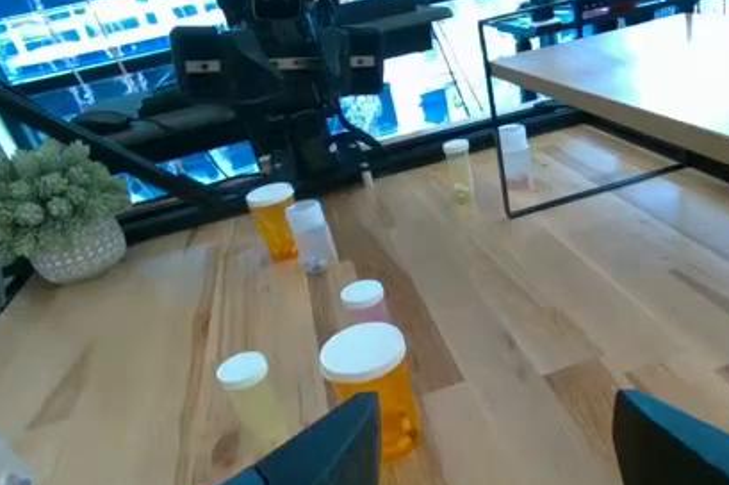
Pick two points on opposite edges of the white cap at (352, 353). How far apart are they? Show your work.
Real size ~ 4.5 cm
Endpoints: (321, 353), (405, 353)
Size in the image = 405 - 321 = 84 px
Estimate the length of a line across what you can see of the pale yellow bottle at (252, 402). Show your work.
Real size ~ 2.2 cm
Endpoints: (236, 411), (274, 392)
Size in the image = sqrt((274 - 236)**2 + (411 - 392)**2) = 42 px
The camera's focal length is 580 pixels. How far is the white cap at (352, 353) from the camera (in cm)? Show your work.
Depth = focal length * real size / size in the image = 580 * 4.5 / 84 = 31.1 cm
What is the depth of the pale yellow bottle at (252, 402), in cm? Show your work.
Depth = focal length * real size / size in the image = 580 * 2.2 / 42 = 30.4 cm
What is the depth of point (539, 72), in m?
0.416
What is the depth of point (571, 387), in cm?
34.6
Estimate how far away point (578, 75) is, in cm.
38.3
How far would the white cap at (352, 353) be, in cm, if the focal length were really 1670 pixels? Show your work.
Depth = focal length * real size / size in the image = 1670 * 4.5 / 84 = 89.5 cm
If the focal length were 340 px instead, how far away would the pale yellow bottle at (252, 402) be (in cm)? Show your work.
Depth = focal length * real size / size in the image = 340 * 2.2 / 42 = 17.8 cm
